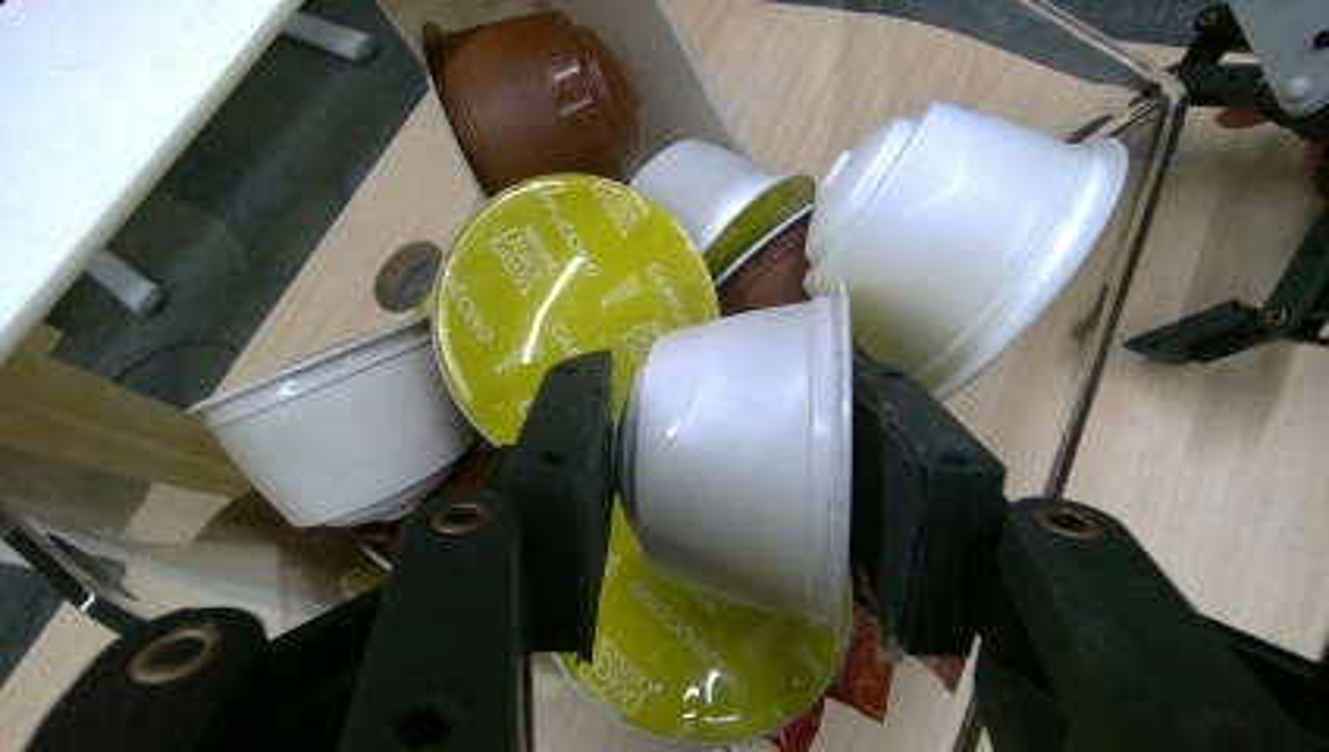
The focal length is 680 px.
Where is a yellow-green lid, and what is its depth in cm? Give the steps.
Position in the image: (575, 274)
Endpoints: (456, 395), (657, 207)
Size in the image = √((657 − 456)² + (395 − 207)²) = 275 px
Physical size ≈ 5.1 cm
Distance from the camera = focal length × physical size / size in the image = 680 × 5.1 / 275 = 12.6 cm
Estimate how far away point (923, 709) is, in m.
0.252
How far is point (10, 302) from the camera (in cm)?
7.9
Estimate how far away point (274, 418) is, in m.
0.113
